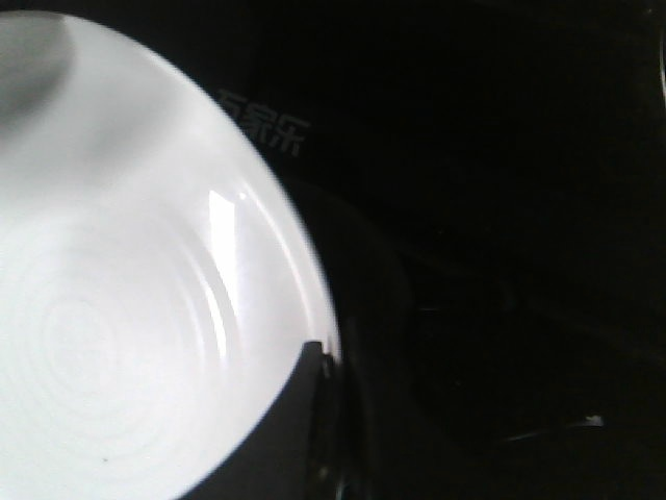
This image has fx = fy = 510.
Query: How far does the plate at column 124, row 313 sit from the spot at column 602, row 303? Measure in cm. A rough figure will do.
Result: 15 cm
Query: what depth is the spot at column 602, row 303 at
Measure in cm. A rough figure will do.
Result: 18 cm
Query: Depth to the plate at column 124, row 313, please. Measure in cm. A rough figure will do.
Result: 14 cm
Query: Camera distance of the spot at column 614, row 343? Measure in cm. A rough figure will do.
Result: 17 cm
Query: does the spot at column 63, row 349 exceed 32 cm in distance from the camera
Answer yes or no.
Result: No
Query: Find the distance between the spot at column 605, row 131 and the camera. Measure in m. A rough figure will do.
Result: 0.18 m
